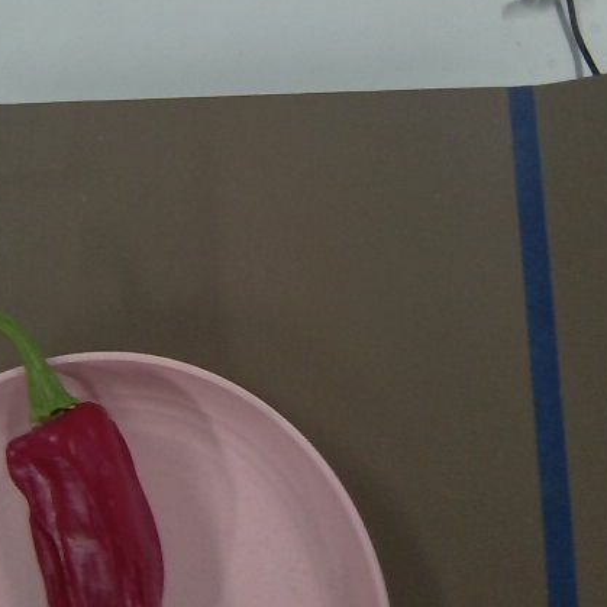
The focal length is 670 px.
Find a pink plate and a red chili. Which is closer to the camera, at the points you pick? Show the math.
Pink plate: pixel (260, 526), depth ≈ 24.7 cm
Red chili: pixel (70, 465), depth ≈ 21.8 cm
Comparison: 21.8 < 24.7
Closer: red chili
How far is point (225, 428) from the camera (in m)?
0.250
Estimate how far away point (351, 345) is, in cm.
26.7
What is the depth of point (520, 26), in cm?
40.2
